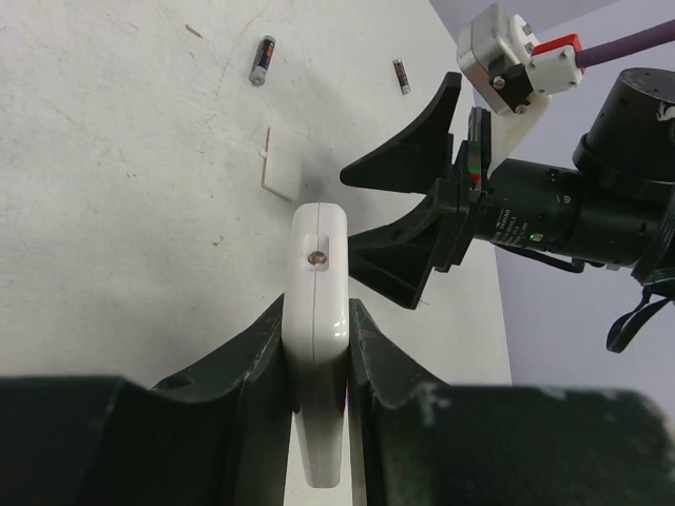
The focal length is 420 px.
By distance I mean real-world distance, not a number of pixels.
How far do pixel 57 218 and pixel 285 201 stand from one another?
154 millimetres

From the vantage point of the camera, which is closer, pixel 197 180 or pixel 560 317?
pixel 197 180

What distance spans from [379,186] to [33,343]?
263 mm

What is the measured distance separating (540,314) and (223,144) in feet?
2.378

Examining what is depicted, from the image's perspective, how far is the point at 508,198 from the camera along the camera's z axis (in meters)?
0.251

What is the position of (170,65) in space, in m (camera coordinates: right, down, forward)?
(-0.094, -0.109, 0.234)

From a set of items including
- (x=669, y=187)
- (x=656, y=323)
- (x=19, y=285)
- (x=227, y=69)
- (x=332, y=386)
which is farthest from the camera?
(x=656, y=323)

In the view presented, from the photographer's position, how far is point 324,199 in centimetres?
34.5

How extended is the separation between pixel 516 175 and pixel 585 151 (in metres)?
0.039

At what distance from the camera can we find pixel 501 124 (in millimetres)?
220

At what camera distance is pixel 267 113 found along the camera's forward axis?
11.81 inches

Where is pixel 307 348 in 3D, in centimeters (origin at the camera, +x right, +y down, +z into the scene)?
(-0.7, 2.2, 9.9)

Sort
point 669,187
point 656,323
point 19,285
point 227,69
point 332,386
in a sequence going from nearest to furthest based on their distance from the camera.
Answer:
point 332,386
point 19,285
point 669,187
point 227,69
point 656,323

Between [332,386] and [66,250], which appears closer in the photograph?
[332,386]

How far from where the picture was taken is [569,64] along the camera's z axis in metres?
0.181

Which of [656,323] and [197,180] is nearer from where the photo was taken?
[197,180]

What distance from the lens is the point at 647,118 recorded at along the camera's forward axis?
0.676ft

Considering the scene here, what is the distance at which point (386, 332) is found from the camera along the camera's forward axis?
0.399 meters

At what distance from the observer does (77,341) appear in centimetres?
17.3

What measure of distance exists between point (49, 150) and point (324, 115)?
0.769 feet

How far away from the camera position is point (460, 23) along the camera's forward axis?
80.0 cm

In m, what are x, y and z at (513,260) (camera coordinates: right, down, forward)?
(0.355, 0.006, 0.826)

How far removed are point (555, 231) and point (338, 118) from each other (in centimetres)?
21.8
